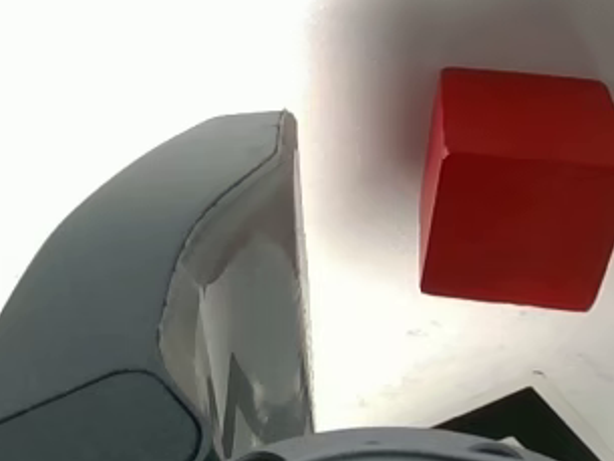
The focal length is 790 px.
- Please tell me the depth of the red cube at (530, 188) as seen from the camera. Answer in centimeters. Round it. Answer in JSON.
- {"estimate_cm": 17}
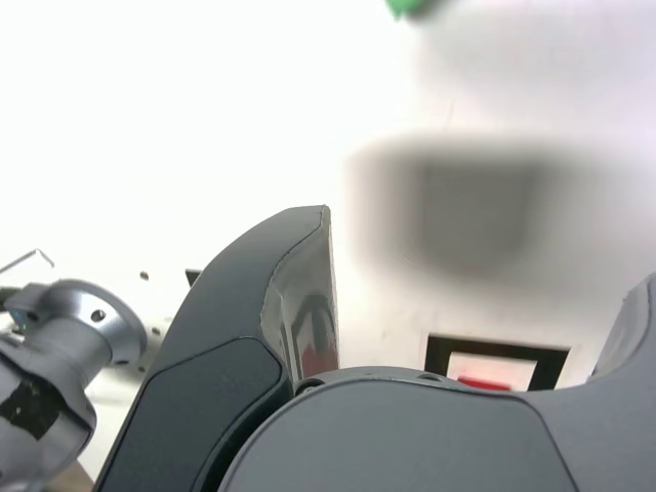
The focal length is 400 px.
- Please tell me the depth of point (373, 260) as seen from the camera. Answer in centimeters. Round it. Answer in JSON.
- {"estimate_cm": 27}
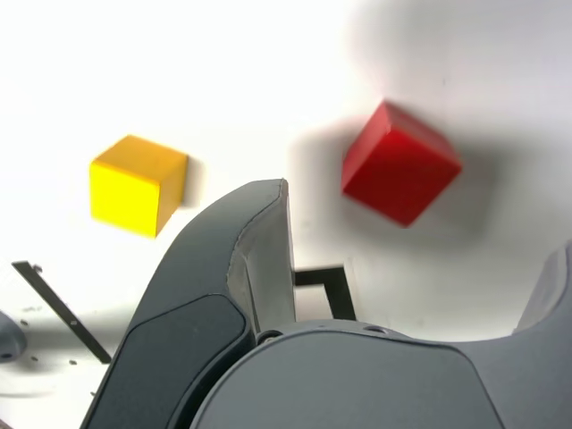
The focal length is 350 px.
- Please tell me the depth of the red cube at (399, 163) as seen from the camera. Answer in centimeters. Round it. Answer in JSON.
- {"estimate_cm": 16}
